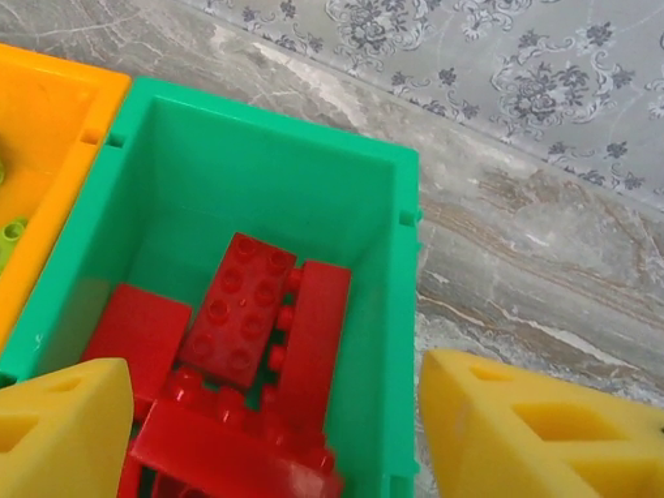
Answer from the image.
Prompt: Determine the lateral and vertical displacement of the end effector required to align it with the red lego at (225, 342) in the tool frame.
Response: Left 1.9 cm / down 7.4 cm

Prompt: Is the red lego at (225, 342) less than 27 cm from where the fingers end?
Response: Yes

